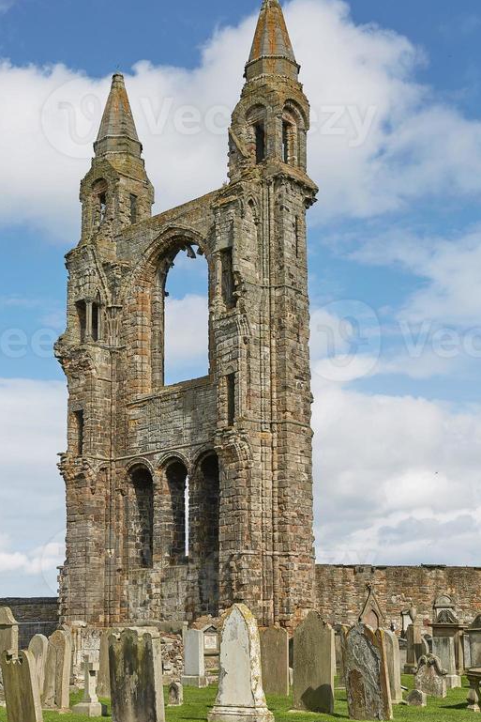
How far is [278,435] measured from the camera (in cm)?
2608

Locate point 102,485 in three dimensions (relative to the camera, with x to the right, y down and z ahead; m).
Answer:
(-4.20, 3.80, 30.12)

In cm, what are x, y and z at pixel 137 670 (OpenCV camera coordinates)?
(-121, 363, 1161)

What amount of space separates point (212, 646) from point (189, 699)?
15.1 feet

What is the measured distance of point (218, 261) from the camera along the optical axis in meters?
27.5

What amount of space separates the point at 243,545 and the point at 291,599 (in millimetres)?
1815

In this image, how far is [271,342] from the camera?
26627 millimetres

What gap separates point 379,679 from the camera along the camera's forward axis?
13274mm

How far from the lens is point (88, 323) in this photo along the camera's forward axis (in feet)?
102

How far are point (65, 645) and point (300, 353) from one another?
1257cm

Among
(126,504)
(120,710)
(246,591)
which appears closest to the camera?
(120,710)

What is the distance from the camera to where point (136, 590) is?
28.7 metres

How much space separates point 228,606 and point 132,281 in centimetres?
1126

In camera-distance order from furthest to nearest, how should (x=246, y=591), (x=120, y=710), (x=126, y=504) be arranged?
(x=126, y=504) → (x=246, y=591) → (x=120, y=710)

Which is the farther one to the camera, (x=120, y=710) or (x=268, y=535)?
(x=268, y=535)

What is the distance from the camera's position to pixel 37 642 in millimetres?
16282

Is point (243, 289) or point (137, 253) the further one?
point (137, 253)

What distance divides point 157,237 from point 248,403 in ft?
24.9

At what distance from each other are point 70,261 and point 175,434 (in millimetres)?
7340

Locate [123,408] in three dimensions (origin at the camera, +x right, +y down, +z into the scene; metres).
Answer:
(-3.62, 1.47, 30.50)

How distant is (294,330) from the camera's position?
26801 mm

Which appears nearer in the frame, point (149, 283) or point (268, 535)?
point (268, 535)

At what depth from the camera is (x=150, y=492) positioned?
30349 mm
